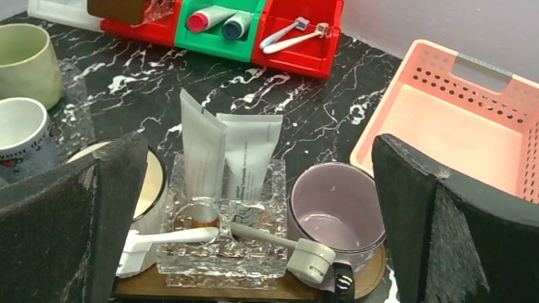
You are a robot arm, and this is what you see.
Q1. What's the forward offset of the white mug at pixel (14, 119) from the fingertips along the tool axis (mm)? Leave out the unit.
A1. 165

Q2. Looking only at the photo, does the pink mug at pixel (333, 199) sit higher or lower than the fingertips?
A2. lower

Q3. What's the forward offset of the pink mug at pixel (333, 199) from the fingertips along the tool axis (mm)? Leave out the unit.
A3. 92

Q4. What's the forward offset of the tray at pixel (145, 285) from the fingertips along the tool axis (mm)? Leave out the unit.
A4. 17

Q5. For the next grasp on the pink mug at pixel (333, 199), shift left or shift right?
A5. right

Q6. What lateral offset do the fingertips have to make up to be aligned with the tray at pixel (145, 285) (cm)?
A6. left by 11.0

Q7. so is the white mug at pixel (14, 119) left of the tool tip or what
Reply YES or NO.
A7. YES

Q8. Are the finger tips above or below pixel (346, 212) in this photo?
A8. above

